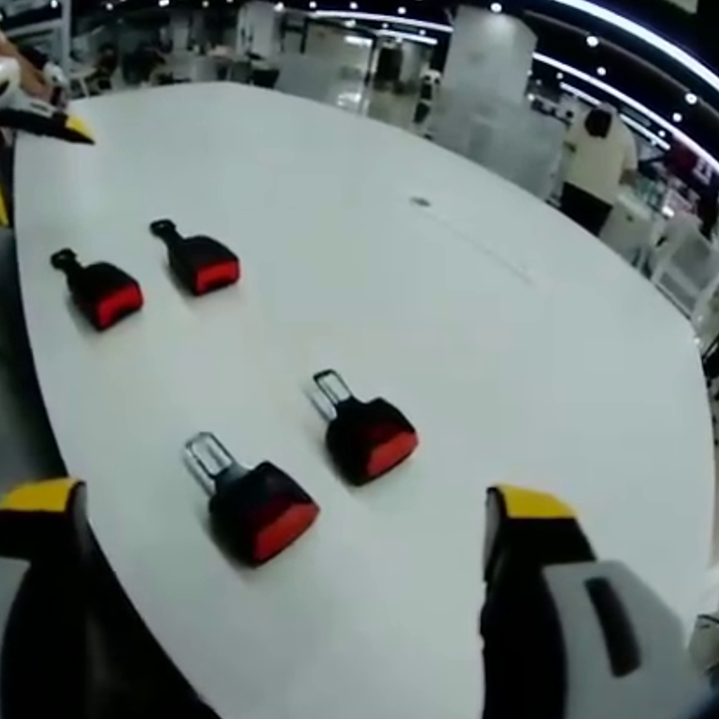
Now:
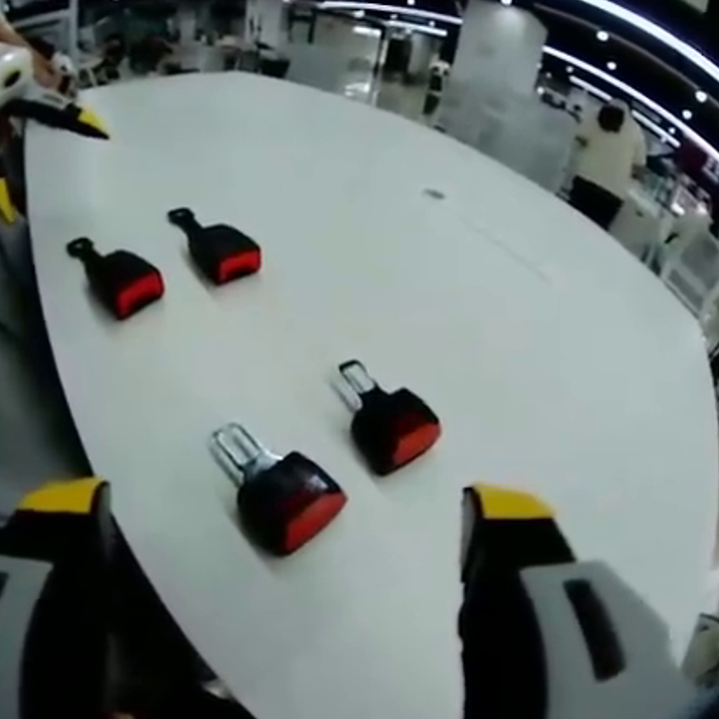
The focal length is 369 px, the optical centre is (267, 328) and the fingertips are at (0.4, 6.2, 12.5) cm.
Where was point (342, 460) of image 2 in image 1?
[315, 470]
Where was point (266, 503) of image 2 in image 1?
[237, 513]
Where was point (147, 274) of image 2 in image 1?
[126, 285]
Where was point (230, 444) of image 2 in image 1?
[203, 454]
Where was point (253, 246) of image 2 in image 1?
[231, 257]
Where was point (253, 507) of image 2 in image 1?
[224, 516]
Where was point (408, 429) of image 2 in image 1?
[383, 438]
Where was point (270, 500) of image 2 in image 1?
[242, 510]
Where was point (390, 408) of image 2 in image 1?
[365, 417]
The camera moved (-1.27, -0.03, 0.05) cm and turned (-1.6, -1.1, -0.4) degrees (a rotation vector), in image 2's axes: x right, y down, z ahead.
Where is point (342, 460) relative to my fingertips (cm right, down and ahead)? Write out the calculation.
In image 1: (315, 470)
Lens distortion: too large to triangulate
Depth by eye ~ 22.9 cm
Right of the camera ~ 4.9 cm
Down from the camera ~ 8.7 cm
From the fingertips = (right, down, depth) - fingertips = (4.9, 8.7, 22.9) - (0.4, 6.2, 12.5) = (4.5, 2.5, 10.4) cm
Would the fingertips close on that exact spot? no
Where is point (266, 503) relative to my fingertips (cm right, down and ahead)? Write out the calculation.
In image 1: (237, 513)
Lens distortion: too large to triangulate
Depth by eye ~ 18.1 cm
Right of the camera ~ -0.1 cm
Down from the camera ~ 9.3 cm
From the fingertips = (right, down, depth) - fingertips = (-0.1, 9.3, 18.1) - (0.4, 6.2, 12.5) = (-0.5, 3.1, 5.6) cm
Would the fingertips close on that exact spot? no
